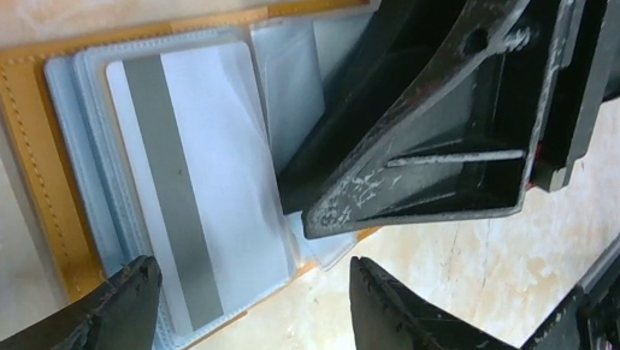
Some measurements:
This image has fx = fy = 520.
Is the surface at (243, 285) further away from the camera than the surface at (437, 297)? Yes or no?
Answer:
No.
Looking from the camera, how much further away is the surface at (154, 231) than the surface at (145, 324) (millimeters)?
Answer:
27mm.
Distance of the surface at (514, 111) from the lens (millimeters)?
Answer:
183mm.
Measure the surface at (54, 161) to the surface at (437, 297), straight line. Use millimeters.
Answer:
213mm.
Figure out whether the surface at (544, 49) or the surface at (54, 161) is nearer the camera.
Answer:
The surface at (54, 161).
